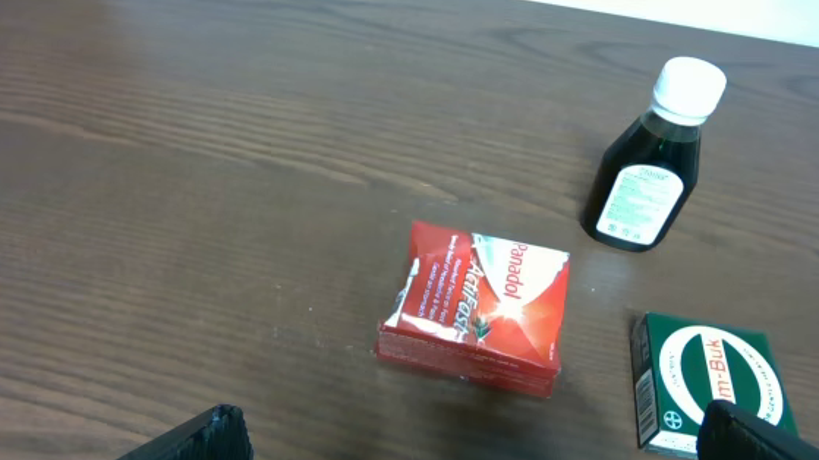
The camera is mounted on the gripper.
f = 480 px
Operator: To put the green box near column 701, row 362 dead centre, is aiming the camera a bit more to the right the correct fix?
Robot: Yes.
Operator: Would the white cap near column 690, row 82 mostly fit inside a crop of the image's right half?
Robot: Yes.
